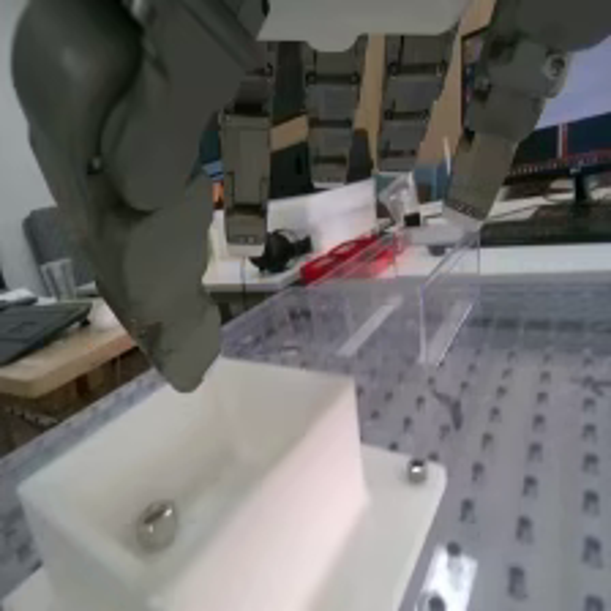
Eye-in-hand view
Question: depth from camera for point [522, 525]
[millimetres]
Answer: about 186mm

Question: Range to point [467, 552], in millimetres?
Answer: about 179mm

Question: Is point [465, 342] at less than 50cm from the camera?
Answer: yes

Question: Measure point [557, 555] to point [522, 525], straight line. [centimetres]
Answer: about 1.7cm

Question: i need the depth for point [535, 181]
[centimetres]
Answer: about 94.0cm

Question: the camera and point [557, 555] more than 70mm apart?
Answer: yes

